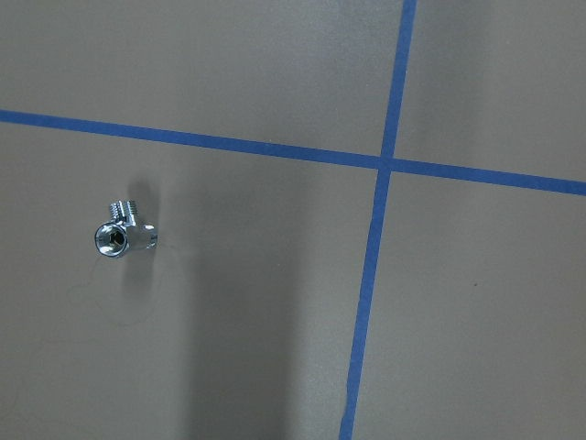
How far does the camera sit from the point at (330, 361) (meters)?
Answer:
Somewhere near 0.343 m.
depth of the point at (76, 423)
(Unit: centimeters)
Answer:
Roughly 36.3 cm from the viewpoint.
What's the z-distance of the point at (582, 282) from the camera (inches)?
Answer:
It's 12.8 in away.
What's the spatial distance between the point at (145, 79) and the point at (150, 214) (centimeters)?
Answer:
My estimate is 11.3 cm.
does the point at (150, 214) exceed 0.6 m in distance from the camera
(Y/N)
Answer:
N
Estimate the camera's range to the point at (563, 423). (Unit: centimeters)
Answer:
It's about 32.9 cm away.
